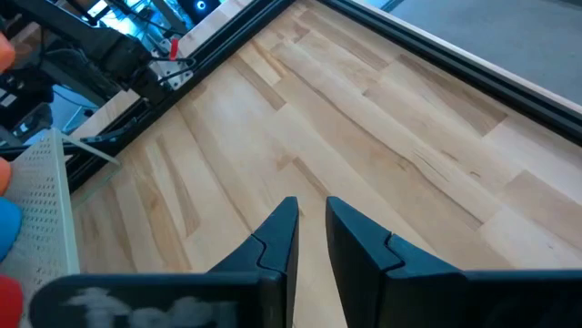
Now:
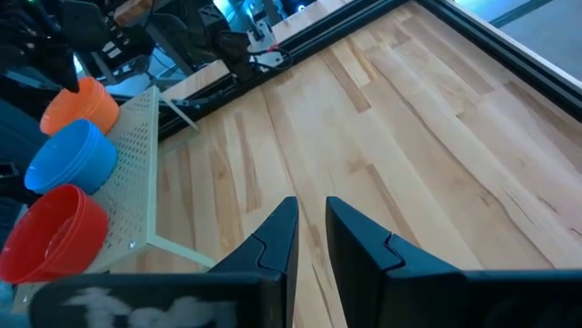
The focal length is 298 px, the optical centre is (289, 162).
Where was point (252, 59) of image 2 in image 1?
[160, 78]
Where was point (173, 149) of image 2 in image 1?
[95, 191]
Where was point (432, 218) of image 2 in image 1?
[360, 193]
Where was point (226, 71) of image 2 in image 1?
[137, 97]
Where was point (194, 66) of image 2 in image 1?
[108, 98]
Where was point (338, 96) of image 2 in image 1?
[254, 98]
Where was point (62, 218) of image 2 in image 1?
out of view
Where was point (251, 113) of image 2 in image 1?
[172, 133]
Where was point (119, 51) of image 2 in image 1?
[14, 97]
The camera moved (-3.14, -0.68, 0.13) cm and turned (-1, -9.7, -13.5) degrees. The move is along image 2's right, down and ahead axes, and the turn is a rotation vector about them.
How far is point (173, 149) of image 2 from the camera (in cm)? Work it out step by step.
In image 1: (95, 191)
Lens distortion: small
With the camera's turn undone = (95, 191) rotated by (1, 9.7, 13.5) degrees = (159, 147)
Shift in x = 159 − 173 = -14 px
Pixels from centre = 159 − 289 = -130 px
Depth = (focal length × move right − pixels from centre × move ahead) ÷ shift = (298 × (-3.14) − (-130) × 0.13) ÷ (-14) = (-935.72 − (-16.9)) ÷ (-14) = -918.82 ÷ (-14) = 65.6 cm
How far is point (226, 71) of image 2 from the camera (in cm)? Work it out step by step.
In image 1: (137, 97)
Lens distortion: small
With the camera's turn undone = (137, 97) rotated by (1, 9.7, 13.5) degrees = (213, 70)
Shift in x = 213 − 226 = -13 px
Pixels from centre = 213 − 289 = -76 px
Depth = (focal length × move right − pixels from centre × move ahead) ÷ shift = (298 × (-3.14) − (-76) × 0.13) ÷ (-13) = (-935.72 − (-9.88)) ÷ (-13) = -925.84 ÷ (-13) = 71.2 cm
